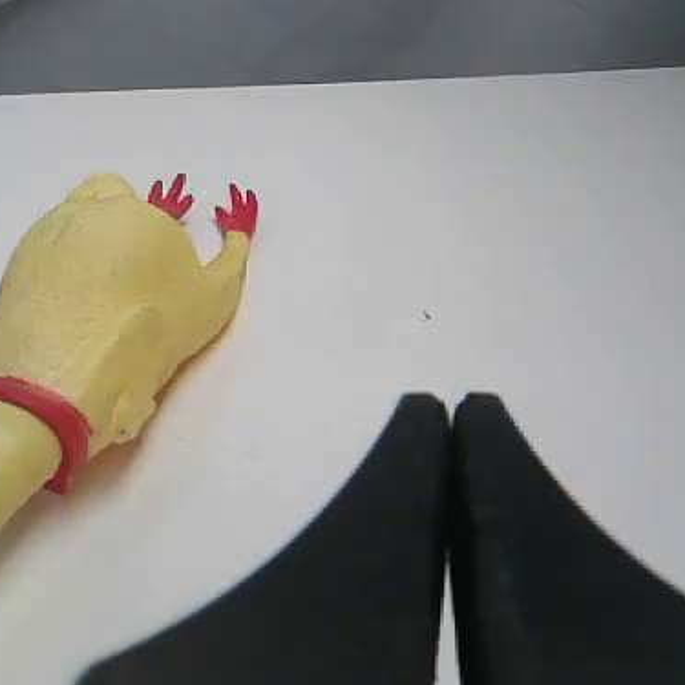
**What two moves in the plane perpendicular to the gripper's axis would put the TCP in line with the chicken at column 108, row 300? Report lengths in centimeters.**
12.8 centimeters to the left, then 6.7 centimeters down

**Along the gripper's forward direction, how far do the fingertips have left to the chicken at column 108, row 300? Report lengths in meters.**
about 0.226 meters

